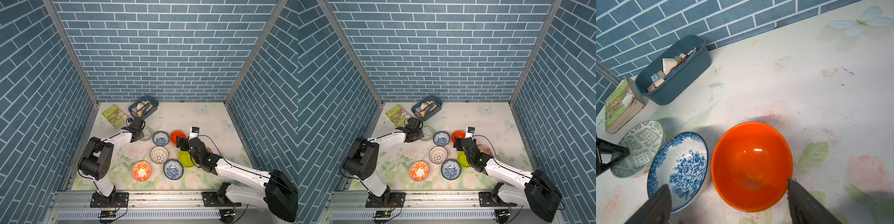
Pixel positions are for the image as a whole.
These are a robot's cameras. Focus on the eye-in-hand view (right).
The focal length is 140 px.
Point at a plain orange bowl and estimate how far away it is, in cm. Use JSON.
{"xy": [751, 165], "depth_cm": 22.9}
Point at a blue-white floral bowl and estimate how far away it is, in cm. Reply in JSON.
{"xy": [680, 169], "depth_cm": 27.3}
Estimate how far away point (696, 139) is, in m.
0.26
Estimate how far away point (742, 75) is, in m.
0.38
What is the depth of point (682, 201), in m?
0.23
